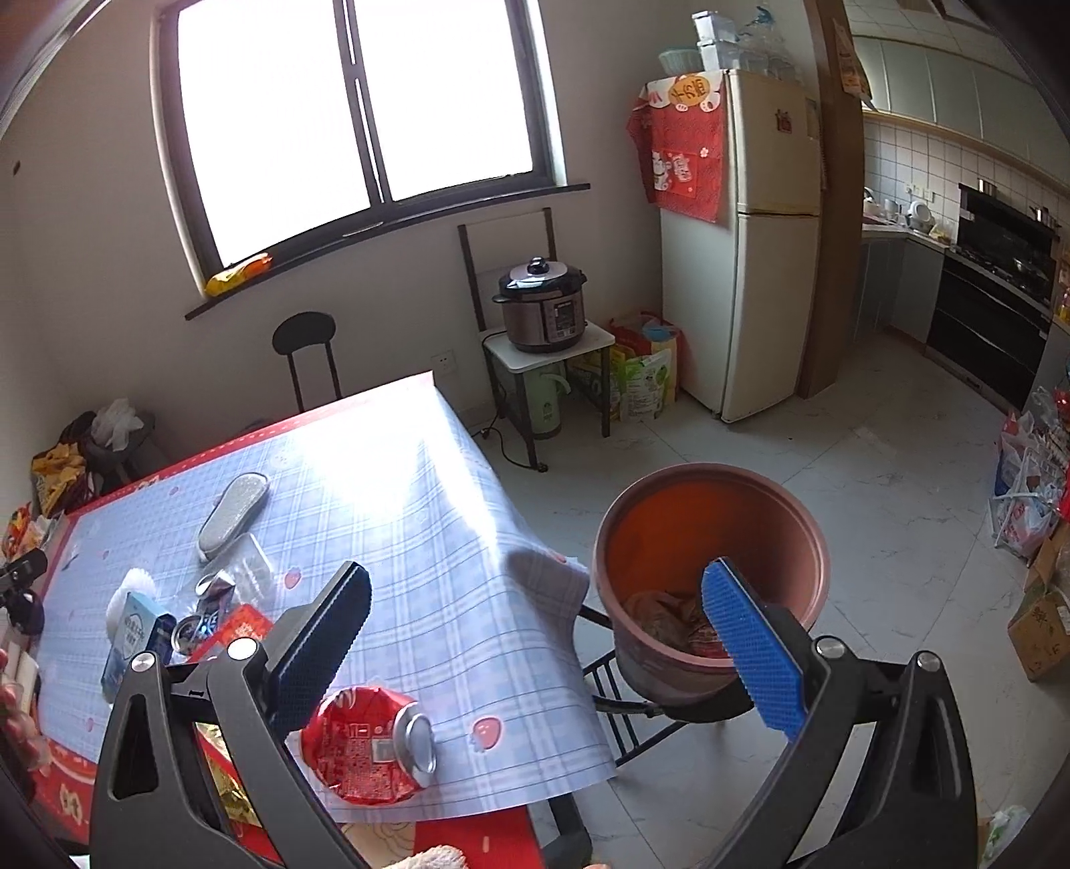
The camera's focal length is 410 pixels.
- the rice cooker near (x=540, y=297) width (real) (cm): 26.5
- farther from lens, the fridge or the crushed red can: fridge
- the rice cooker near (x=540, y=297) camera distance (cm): 118.5
